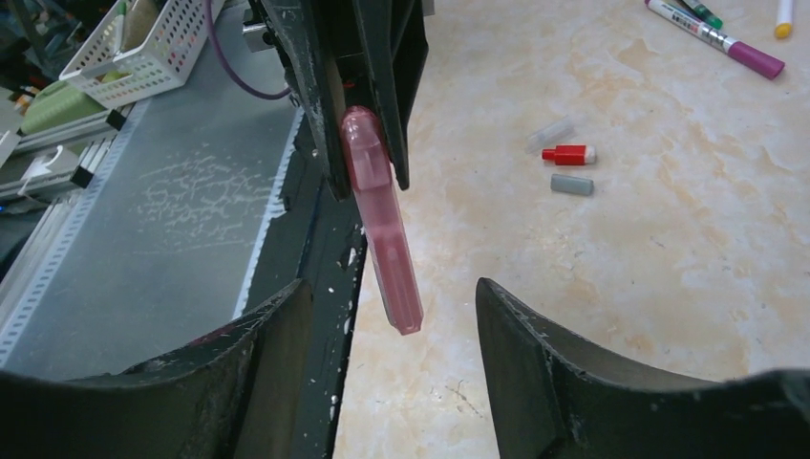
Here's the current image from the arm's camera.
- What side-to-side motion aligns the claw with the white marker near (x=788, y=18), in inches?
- 11.9 inches right to line up with the white marker near (x=788, y=18).
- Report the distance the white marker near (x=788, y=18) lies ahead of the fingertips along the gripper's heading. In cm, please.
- It's 25.2 centimeters.
